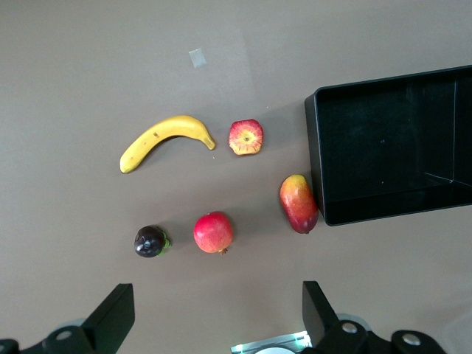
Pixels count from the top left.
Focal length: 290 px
Q1. how wide the small red apple located at <246, 133> is? (in m)
A1. Roughly 0.059 meters.

Q2. Please determine how far apart the banana located at <179, 125> and the small red apple located at <246, 133> are. (in m)
A2. Estimated: 0.125 meters.

Q3. How far is the banana located at <179, 125> from me, looking through this camera? (in m)
A3. Approximately 0.526 meters.

